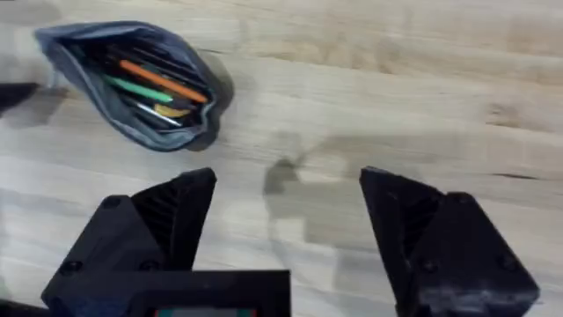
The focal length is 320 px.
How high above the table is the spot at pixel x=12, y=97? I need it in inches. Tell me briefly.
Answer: Its height is 2.6 inches.
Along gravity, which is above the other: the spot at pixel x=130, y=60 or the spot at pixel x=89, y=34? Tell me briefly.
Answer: It's the spot at pixel x=89, y=34.
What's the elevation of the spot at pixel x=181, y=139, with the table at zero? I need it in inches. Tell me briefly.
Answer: It's 2.2 inches up.
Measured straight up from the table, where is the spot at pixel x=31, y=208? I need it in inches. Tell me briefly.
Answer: Its height is 0.0 inches.
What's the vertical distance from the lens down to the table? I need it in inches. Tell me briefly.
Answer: It's 16.2 inches up.
